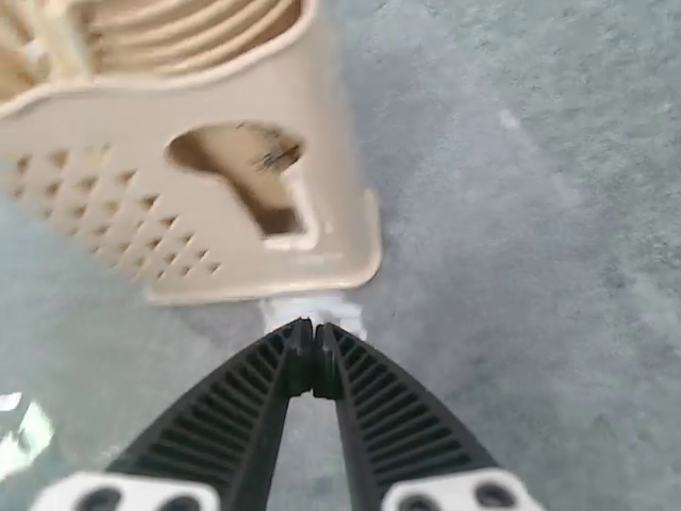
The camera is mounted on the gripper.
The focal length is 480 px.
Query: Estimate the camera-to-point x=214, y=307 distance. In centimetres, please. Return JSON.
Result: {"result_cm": 28.4}
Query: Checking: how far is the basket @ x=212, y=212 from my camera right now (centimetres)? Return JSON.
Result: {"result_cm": 20.0}
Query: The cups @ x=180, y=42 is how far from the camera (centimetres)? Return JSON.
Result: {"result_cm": 12.9}
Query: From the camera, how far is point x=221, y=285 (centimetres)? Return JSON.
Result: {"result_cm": 26.5}
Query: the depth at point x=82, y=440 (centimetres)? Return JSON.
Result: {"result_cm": 26.1}
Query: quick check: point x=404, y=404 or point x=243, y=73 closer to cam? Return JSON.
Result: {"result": "point x=404, y=404"}
